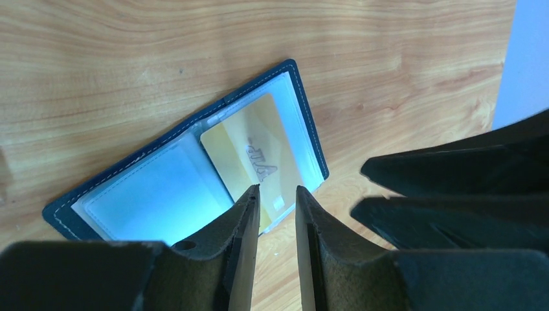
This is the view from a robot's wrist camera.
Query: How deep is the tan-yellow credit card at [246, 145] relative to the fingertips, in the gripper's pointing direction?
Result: 3.5 cm.
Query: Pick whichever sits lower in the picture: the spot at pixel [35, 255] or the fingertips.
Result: The spot at pixel [35, 255].
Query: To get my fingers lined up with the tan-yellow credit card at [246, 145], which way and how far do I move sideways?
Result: Left 1.9 cm.
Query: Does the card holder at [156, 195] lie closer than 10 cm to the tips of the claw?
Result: Yes.
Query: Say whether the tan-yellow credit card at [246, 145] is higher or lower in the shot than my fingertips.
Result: Higher.
